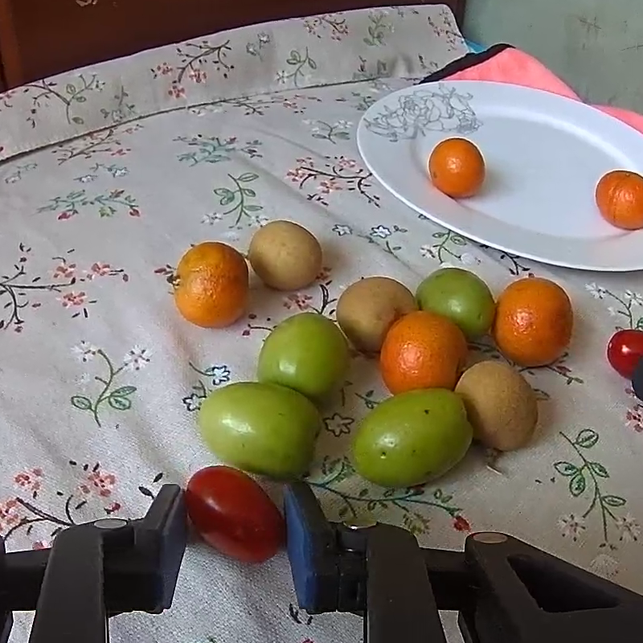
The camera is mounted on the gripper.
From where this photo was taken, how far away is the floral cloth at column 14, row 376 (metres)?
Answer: Around 0.21 metres.
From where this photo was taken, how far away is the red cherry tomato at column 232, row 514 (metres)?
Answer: Around 0.14 metres.
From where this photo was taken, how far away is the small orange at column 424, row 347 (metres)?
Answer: Around 0.18 metres.
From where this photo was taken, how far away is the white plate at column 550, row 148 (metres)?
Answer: Around 0.32 metres.
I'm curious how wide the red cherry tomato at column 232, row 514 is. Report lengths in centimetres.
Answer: 2 centimetres wide.
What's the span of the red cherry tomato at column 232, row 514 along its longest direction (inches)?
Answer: I'd put the red cherry tomato at column 232, row 514 at 1 inch.
